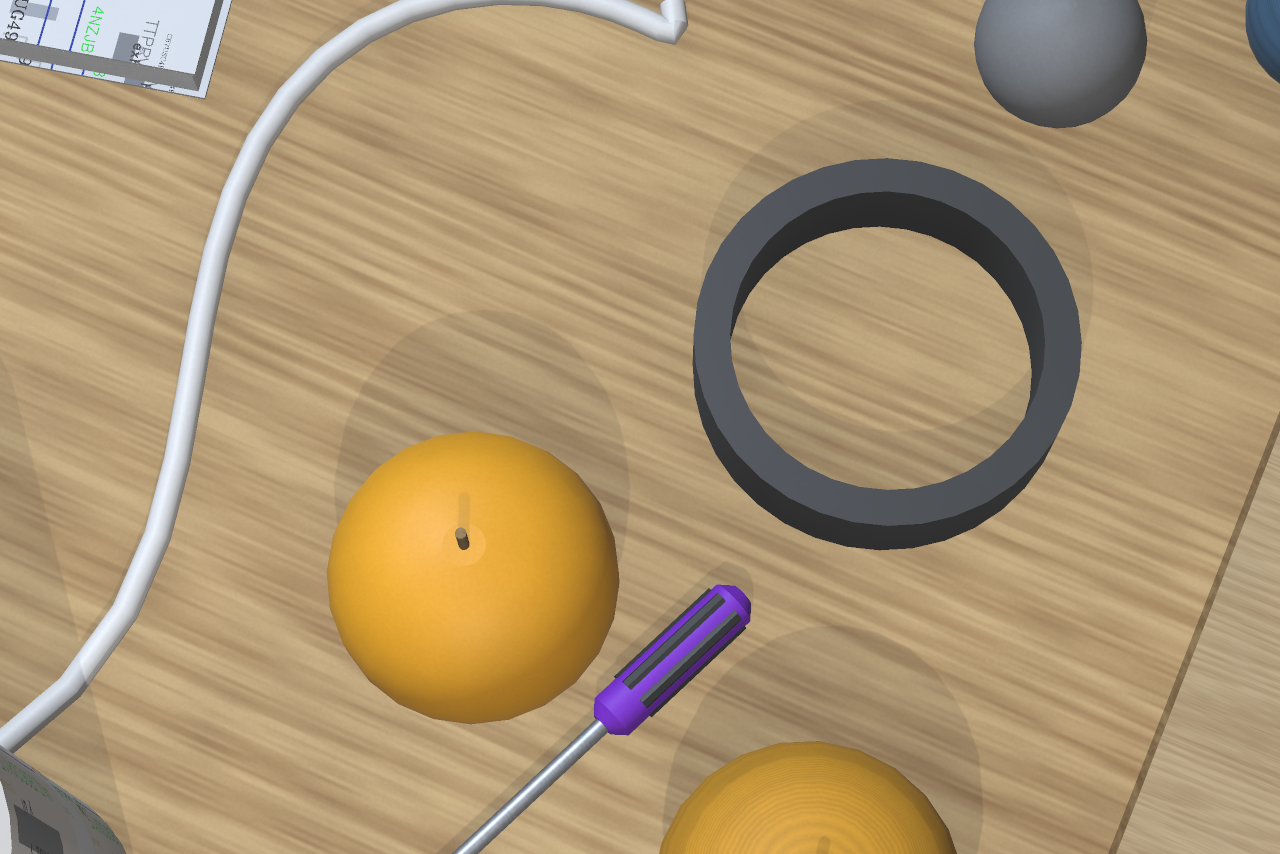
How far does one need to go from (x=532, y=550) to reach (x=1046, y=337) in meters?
0.14

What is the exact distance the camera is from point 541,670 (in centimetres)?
58.0

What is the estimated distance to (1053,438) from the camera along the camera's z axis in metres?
0.62

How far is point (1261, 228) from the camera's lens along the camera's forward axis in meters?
0.66

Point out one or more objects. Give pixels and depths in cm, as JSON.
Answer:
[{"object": "screwdriver", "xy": [637, 692], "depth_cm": 61.3}]

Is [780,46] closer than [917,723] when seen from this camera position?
No

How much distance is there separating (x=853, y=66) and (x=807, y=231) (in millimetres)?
51

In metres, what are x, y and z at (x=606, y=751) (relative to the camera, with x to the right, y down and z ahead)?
(-0.008, 0.078, 0.621)

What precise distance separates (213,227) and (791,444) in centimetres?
15.6

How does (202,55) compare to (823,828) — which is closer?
(823,828)

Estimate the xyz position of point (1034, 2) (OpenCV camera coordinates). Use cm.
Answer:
(9.6, -10.4, 63.2)

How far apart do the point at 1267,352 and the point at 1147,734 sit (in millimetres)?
103

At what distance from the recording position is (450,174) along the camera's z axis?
66.4 cm

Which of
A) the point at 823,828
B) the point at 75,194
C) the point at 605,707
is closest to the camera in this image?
the point at 823,828

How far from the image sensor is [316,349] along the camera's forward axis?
25.64 inches

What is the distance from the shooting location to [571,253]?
2.159 feet

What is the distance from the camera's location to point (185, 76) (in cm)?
66.3

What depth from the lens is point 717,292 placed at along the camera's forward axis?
629mm
